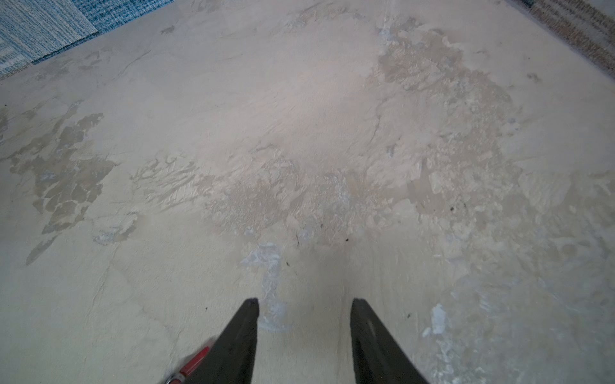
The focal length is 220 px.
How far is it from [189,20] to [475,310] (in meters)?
0.460

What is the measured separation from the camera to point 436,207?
0.163m

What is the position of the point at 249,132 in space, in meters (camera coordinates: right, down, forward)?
(-0.056, -0.056, 0.223)

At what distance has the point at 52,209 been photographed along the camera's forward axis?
0.766 ft

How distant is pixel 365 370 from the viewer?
0.079 m

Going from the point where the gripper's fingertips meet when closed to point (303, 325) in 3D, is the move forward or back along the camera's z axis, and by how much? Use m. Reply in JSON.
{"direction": "forward", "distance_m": 0.055}

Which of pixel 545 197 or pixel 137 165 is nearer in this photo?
pixel 545 197

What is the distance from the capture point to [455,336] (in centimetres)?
13.3

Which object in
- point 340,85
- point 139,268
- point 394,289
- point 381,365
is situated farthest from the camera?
point 340,85

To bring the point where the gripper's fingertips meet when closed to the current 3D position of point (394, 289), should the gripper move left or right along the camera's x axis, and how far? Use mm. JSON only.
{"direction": "right", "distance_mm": 61}

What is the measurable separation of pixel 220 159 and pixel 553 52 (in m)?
0.321

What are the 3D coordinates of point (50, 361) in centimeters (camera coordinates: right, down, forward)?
(-20.4, 12.8, 17.3)

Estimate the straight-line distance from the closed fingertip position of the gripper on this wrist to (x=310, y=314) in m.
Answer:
0.064

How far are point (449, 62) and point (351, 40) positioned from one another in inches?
4.12

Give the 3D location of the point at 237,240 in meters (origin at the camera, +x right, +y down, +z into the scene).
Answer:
(-0.056, 0.039, 0.182)

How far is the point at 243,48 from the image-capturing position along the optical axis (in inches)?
10.85

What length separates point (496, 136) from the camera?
6.85 inches

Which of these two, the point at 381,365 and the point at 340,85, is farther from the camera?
the point at 340,85

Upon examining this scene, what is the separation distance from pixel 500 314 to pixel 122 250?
0.975 ft

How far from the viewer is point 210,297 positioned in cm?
16.8

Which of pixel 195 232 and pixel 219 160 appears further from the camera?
pixel 219 160

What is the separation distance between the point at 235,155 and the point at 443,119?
7.60 inches

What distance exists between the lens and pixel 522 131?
17.2cm

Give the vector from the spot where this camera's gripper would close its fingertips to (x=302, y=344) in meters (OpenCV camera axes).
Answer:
(-0.002, 0.046, 0.051)

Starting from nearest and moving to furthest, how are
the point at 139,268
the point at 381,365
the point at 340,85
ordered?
the point at 381,365, the point at 139,268, the point at 340,85

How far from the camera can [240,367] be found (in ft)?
0.235

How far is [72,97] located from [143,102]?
131mm
